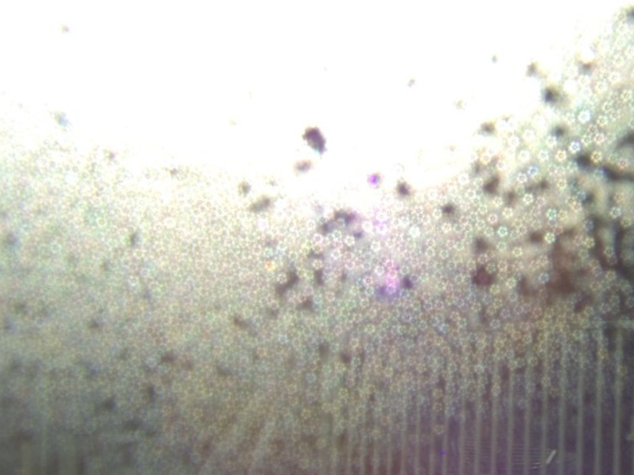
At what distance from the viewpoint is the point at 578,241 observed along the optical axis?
1792 cm

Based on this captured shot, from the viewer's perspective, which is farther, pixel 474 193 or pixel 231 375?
pixel 474 193

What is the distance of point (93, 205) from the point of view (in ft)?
38.5

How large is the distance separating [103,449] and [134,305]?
6.60ft

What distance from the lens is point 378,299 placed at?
1045cm

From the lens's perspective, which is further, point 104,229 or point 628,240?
point 628,240

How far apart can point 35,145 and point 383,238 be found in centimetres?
730

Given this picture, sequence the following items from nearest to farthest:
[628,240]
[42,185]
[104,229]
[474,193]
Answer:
[42,185], [104,229], [474,193], [628,240]

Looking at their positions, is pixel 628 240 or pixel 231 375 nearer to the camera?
pixel 231 375

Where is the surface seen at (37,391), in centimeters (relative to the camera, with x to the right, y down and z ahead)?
(-338, 182, 1075)

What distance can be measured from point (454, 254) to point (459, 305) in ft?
3.56

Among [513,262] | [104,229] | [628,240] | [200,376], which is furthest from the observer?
[513,262]

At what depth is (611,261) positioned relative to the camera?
1955 centimetres

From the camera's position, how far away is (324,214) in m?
14.9

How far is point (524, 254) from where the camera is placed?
19.0m

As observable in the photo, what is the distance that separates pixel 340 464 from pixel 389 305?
3.70 metres

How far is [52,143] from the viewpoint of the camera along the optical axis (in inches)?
404

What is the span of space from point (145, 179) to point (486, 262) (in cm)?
910

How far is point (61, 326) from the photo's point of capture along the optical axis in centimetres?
1123

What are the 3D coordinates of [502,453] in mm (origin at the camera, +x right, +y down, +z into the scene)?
(1396, 1559, 6247)

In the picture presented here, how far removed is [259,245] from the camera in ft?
45.4

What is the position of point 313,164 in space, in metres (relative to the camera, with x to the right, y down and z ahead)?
(-0.02, -1.15, 14.84)

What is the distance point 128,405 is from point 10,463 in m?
2.07
